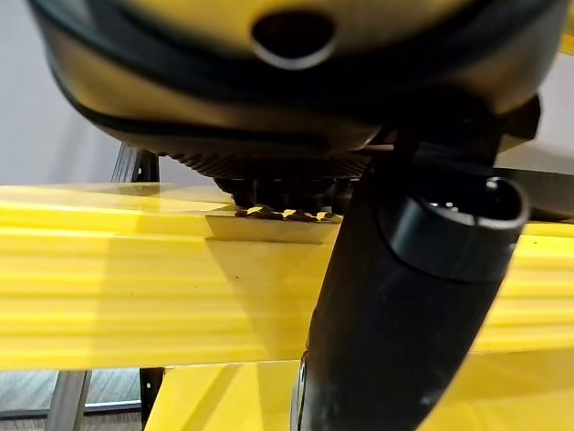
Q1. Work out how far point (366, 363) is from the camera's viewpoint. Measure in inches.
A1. 2.7 inches or so.

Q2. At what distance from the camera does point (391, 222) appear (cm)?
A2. The depth is 5.6 centimeters.

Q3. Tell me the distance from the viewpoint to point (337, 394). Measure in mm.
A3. Around 75 millimeters.

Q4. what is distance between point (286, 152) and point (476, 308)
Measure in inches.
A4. I get 2.1 inches.

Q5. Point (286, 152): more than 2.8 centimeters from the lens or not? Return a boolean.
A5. true

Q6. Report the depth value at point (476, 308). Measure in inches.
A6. Roughly 2.2 inches.

